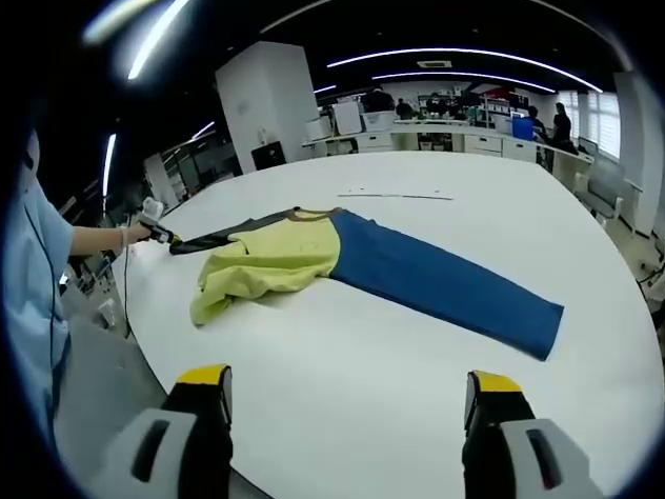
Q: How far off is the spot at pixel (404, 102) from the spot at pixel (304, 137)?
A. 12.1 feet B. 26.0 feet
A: A
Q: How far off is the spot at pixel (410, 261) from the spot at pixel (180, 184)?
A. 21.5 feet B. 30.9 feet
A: A
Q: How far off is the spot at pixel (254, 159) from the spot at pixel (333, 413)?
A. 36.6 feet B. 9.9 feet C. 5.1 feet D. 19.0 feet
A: B
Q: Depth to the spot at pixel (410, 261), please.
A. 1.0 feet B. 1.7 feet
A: A
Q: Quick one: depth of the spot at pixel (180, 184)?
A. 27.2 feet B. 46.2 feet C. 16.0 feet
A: C
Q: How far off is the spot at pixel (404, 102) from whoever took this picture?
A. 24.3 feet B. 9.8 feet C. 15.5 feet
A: C
